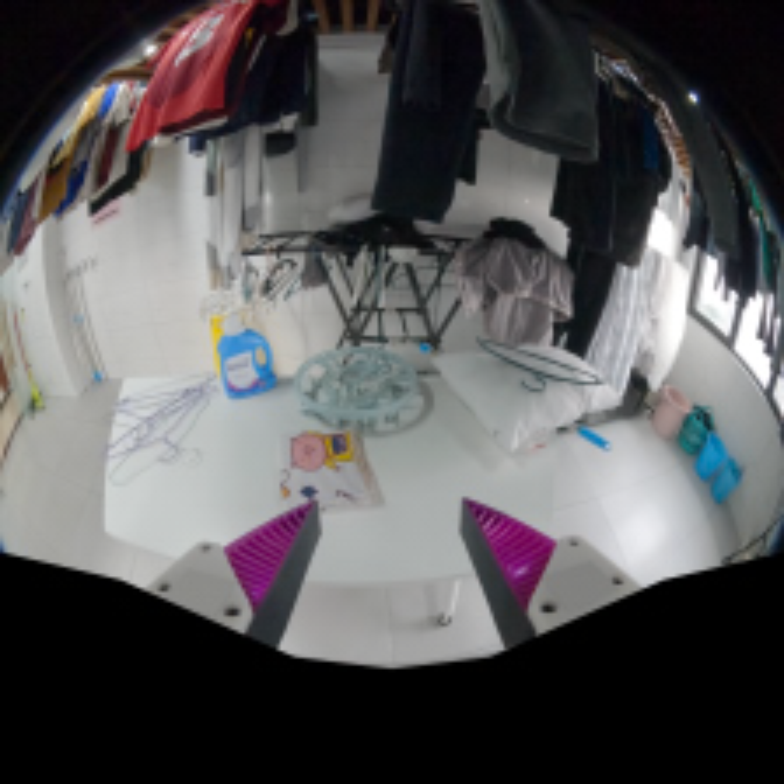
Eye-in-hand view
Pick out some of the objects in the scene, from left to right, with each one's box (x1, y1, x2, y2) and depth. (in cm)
blue detergent bottle: [217, 312, 276, 399], 71.5 cm
black folding drying rack: [242, 231, 469, 350], 142.7 cm
gray shirt: [455, 238, 574, 346], 118.2 cm

